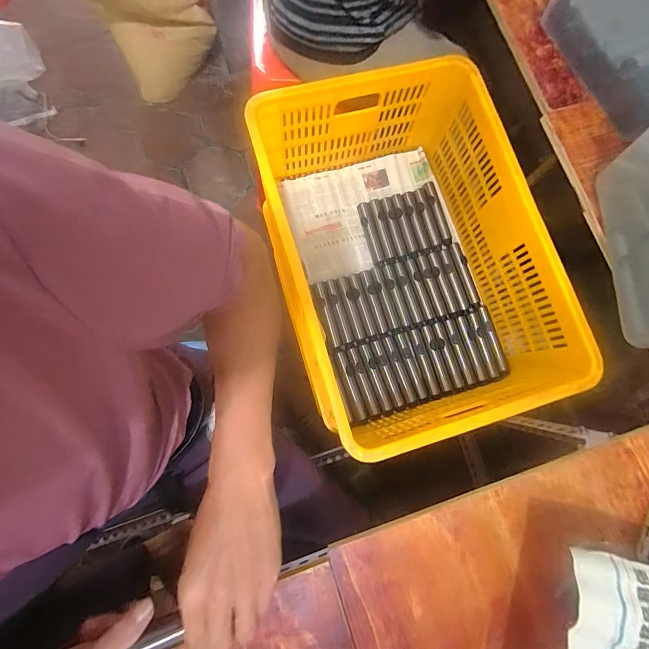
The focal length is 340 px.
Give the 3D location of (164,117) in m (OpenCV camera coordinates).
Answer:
(-0.584, -0.755, 1.226)

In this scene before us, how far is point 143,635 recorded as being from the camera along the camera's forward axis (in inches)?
12.17

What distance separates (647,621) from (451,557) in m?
0.170

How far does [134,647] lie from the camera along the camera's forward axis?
30.3 cm

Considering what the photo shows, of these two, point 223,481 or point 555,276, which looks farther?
point 555,276

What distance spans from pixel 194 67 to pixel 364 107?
3.308 ft

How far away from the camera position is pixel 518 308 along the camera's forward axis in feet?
2.096

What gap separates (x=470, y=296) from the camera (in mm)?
727

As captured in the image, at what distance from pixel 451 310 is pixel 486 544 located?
43.6cm

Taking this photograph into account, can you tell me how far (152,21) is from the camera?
102.3 centimetres

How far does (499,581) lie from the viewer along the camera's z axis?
0.395 meters

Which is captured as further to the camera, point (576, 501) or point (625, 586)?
point (576, 501)

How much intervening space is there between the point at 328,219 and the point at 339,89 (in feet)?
0.801

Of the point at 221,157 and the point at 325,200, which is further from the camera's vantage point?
the point at 221,157

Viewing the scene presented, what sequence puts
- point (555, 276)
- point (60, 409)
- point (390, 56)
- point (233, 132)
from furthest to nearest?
point (233, 132)
point (390, 56)
point (555, 276)
point (60, 409)

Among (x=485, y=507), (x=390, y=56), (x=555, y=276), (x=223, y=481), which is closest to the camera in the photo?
(x=223, y=481)

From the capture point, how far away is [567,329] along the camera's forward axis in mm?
543

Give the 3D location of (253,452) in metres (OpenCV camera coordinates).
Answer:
(-0.065, 0.116, 0.305)

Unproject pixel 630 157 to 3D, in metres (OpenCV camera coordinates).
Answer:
(0.399, -0.217, 0.438)

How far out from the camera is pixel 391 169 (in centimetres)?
77.8

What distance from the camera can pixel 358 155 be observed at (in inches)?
30.18

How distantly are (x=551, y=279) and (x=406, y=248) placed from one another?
28.4 cm

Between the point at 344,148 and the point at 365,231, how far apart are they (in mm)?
181
